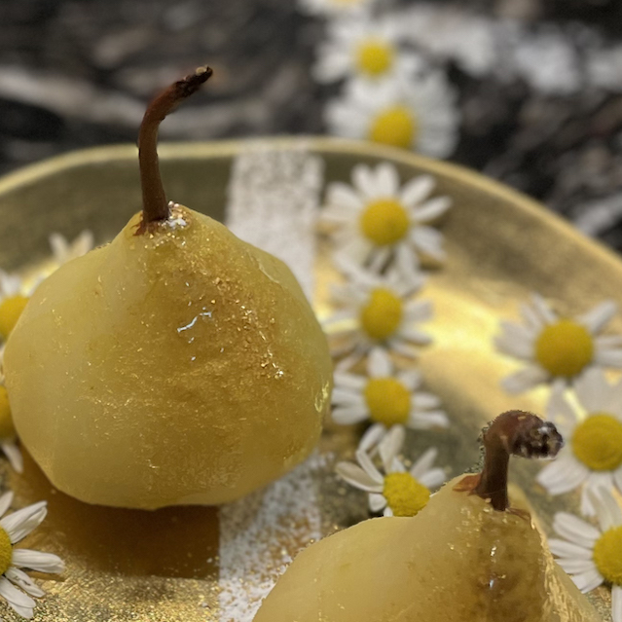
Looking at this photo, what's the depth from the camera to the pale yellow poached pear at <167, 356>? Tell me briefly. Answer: Somewhere near 16 inches.
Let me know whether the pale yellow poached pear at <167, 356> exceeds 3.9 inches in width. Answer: No
